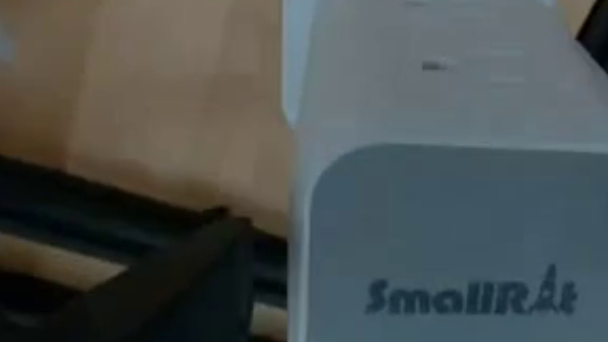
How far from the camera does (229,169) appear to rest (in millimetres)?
266

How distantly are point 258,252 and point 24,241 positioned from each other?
0.292 ft

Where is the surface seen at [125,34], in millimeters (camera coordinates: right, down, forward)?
(-60, -47, 241)

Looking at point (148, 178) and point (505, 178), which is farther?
point (148, 178)

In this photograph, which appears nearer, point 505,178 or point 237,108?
point 505,178

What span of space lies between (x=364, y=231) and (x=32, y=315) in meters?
0.201

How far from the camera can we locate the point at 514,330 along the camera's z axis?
0.367ft

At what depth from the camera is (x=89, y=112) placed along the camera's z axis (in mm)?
256

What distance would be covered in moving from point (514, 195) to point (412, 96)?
2.4cm

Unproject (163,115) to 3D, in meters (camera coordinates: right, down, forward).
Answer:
(-0.050, -0.021, 0.255)

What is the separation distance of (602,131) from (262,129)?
168 mm

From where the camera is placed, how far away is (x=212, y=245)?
3.65 inches

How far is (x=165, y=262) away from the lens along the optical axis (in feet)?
0.289

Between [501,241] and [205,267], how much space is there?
4.6 cm

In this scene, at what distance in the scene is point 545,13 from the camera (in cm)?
14.9

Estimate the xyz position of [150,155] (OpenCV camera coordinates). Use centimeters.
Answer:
(-5.6, -0.6, 26.4)

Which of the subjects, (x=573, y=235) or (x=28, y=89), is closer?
(x=573, y=235)

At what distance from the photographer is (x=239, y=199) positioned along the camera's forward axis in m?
0.272

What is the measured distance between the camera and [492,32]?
13.8cm

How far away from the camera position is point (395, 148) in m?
0.099
